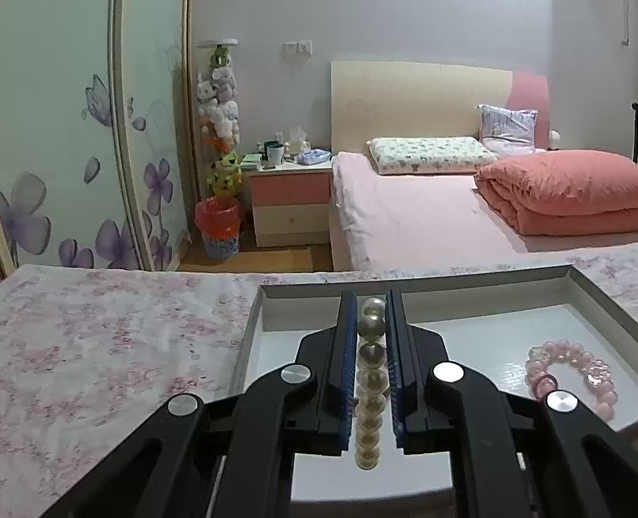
Tell which is farther away: point (414, 502) or point (110, 61). Answer: Point (110, 61)
Am I right that point (560, 336) is closer to the camera than point (256, 157), or not? Answer yes or no. Answer: Yes
hey which is further back, point (422, 209) or point (368, 108) Answer: Point (368, 108)
What's the depth of point (266, 276) in this frame? Answer: ~0.415 metres
